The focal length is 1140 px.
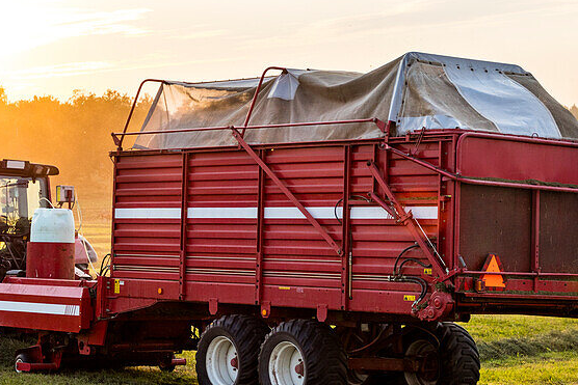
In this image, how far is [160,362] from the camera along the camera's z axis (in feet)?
52.8

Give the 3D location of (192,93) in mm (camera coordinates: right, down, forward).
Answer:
(-1227, -1259, 14440)

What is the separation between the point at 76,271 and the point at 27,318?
4.86ft

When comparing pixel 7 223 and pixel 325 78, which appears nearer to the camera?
pixel 325 78

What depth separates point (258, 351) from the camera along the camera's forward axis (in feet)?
42.7

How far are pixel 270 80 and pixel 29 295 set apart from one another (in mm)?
4606

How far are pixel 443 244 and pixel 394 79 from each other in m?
2.04

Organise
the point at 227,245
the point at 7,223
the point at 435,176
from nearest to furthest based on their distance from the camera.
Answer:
the point at 435,176
the point at 227,245
the point at 7,223

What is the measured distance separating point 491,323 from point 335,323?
11.1m

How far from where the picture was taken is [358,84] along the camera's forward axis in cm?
1269

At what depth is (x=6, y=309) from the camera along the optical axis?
1549cm

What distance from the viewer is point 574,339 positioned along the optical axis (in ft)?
67.8

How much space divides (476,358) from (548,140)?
112 inches

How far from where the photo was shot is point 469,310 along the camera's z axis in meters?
11.4

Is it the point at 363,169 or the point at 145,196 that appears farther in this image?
the point at 145,196

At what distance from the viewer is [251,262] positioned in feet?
43.0

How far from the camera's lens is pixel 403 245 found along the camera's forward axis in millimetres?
11580

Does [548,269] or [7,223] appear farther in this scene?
[7,223]

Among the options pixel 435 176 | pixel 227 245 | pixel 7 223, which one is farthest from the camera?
pixel 7 223

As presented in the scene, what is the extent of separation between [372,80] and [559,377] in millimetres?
6205

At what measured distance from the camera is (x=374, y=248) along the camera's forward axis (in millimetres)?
11859

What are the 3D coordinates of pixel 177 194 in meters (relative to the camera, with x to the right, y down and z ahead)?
(-1.38, 0.03, 14.02)

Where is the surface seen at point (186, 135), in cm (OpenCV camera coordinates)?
(-128, -71, 1417)
